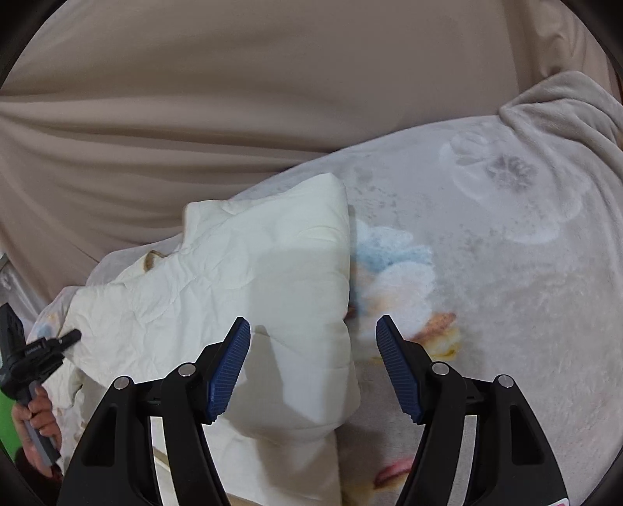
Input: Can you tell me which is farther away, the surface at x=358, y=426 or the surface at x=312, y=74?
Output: the surface at x=312, y=74
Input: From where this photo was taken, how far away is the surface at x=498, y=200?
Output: around 0.170m
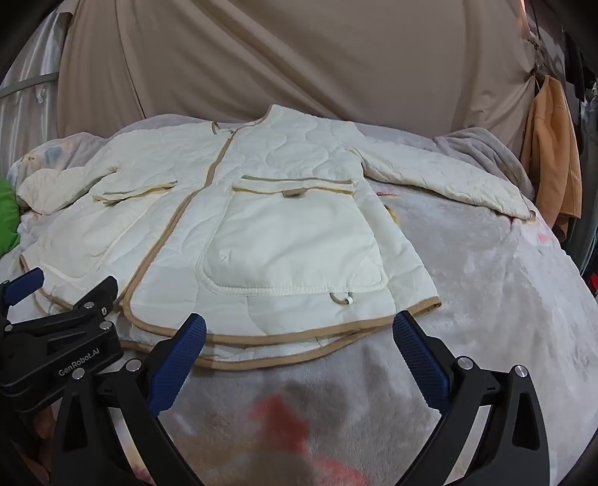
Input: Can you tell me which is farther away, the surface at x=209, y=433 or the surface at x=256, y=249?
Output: the surface at x=256, y=249
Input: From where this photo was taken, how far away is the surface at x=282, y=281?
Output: around 0.167m
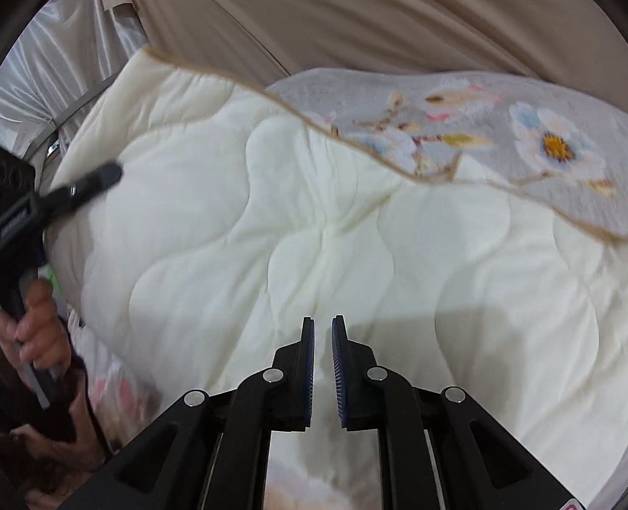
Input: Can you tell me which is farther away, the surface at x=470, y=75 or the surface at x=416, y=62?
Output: the surface at x=416, y=62
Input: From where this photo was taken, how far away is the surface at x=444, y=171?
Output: around 0.290m
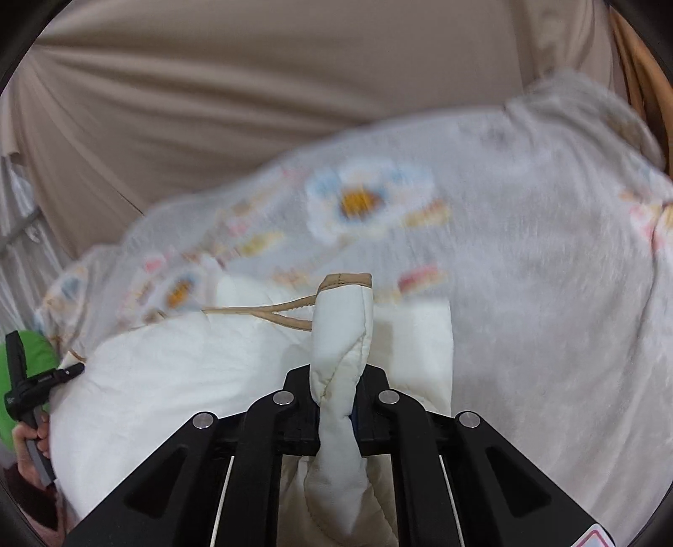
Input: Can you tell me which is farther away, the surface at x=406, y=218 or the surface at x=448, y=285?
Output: the surface at x=406, y=218
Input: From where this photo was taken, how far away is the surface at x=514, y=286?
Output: around 0.182m
